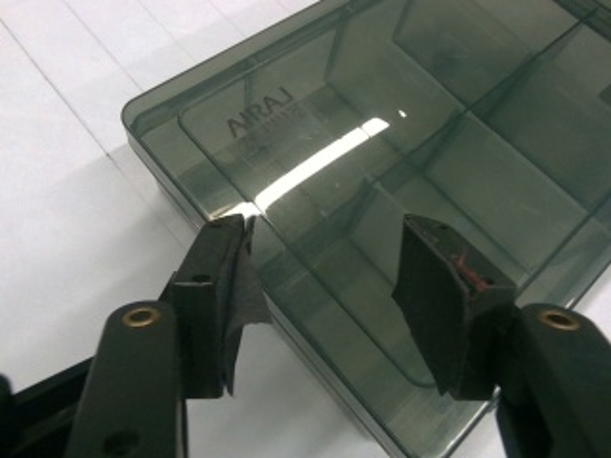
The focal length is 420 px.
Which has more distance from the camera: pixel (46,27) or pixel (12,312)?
pixel (46,27)
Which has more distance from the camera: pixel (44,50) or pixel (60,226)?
pixel (44,50)
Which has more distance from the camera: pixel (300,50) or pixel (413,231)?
pixel (300,50)
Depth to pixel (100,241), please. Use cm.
around 15.5cm
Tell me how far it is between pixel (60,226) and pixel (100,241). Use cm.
around 1.7cm
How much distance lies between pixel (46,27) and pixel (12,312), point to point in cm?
around 14.0cm
